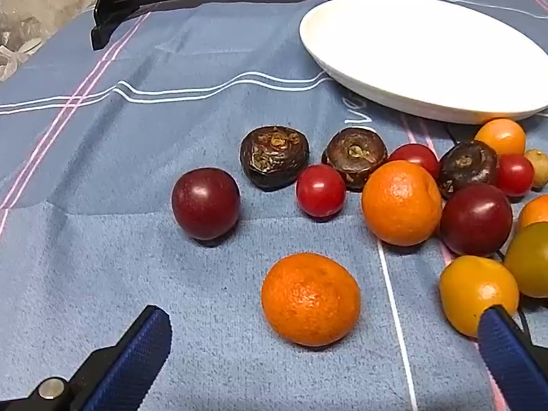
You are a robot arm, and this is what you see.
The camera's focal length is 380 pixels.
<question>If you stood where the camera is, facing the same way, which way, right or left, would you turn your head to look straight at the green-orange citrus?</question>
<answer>Right.</answer>
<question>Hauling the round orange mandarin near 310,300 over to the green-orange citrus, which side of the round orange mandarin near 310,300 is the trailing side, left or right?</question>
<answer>Left.</answer>
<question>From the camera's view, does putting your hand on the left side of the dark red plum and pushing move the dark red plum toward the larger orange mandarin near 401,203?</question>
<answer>Yes.</answer>
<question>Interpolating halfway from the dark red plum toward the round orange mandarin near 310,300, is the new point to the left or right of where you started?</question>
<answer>Right.</answer>
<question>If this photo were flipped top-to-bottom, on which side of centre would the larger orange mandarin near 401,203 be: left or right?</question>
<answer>Right.</answer>
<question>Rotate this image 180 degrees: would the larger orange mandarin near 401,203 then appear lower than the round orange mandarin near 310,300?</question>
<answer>Yes.</answer>
